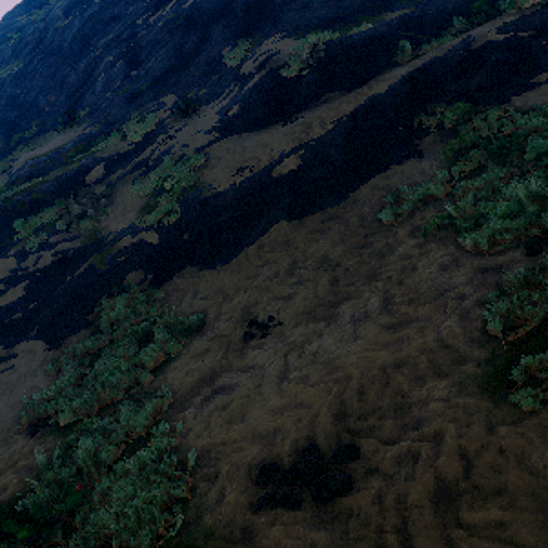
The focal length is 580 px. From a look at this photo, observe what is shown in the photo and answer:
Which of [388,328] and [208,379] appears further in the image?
[208,379]

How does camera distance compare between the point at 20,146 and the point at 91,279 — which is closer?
the point at 91,279

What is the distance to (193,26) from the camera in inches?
747

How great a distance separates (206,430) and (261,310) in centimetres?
254

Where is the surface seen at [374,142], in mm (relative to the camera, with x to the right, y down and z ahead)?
(1938, -2580, 11043)

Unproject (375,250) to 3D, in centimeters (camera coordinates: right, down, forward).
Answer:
(142, -38, 821)

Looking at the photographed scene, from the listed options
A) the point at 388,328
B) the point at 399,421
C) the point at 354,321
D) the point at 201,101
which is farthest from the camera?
the point at 201,101

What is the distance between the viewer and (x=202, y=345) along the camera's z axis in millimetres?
8233

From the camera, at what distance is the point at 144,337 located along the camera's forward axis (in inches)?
379

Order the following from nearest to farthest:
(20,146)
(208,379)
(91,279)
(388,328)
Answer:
(388,328)
(208,379)
(91,279)
(20,146)

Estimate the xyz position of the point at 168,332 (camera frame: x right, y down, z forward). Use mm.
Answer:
(-1575, 799, 8912)

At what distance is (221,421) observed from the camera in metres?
6.03

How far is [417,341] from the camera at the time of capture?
17.8 feet

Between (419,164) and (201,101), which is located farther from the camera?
(201,101)

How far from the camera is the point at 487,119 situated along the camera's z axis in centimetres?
1003

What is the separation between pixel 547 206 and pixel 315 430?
11.6ft

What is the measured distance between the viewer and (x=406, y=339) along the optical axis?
561 centimetres

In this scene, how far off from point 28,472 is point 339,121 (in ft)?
26.7

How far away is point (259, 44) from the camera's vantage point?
16.5 meters

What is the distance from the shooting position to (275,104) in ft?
46.0

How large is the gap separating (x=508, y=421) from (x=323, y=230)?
242 inches

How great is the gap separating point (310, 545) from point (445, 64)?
10.1m

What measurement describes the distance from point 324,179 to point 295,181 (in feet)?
1.89
